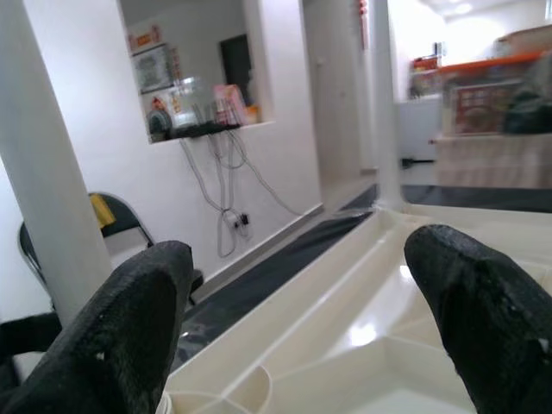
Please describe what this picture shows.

Two dark gripper fingers extend over a cream-coloured plastic structure with raised ribs and upright white posts, in a white-walled room with a wall opening, hanging cables and a folding chair.

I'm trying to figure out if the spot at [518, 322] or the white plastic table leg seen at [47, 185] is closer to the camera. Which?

The spot at [518, 322].

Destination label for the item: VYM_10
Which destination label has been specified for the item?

VYM_10

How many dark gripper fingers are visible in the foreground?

Two

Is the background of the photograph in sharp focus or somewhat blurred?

Somewhat blurred

